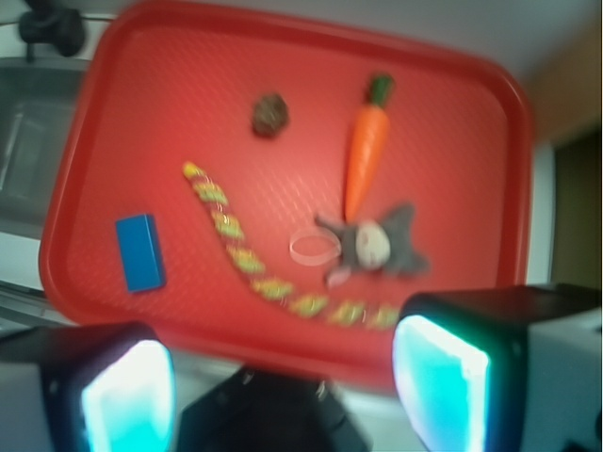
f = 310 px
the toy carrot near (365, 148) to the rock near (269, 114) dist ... 8.8 cm
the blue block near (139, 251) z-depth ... 25.9 cm
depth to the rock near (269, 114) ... 27.1 cm
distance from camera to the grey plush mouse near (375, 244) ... 25.7 cm
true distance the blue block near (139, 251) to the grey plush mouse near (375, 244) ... 19.7 cm
